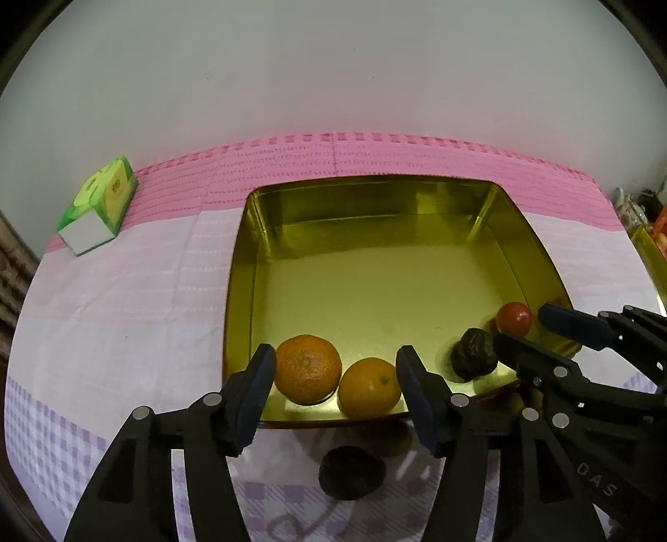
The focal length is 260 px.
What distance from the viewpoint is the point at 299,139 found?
0.324 meters

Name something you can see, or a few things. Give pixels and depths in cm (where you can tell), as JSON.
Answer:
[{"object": "gold square tray", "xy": [375, 196], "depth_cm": 21.7}, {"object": "red fruit", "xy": [515, 317], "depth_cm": 15.0}, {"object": "green tissue box", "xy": [98, 206]}, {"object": "dark wrinkled fruit", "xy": [475, 359], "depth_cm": 14.1}]

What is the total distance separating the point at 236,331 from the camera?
5.66 inches

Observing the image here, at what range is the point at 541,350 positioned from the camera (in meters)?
0.088

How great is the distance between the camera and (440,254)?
21.5cm

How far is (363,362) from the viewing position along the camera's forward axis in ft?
0.447

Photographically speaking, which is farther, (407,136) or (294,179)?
(407,136)

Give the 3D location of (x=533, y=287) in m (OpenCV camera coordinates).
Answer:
(0.174, 0.004, 0.172)

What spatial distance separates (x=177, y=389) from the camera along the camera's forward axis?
15.3cm

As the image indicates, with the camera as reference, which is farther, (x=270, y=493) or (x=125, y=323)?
(x=125, y=323)

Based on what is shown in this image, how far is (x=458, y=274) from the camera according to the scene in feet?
0.667

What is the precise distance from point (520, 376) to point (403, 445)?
3.34 inches

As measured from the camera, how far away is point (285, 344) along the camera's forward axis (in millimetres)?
144

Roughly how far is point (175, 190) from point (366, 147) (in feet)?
0.878

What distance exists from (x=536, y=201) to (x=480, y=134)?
0.476 ft

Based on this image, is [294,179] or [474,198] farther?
[294,179]

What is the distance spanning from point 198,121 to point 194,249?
0.757ft

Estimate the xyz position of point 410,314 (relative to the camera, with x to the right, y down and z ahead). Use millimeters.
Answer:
(58, 24, 185)
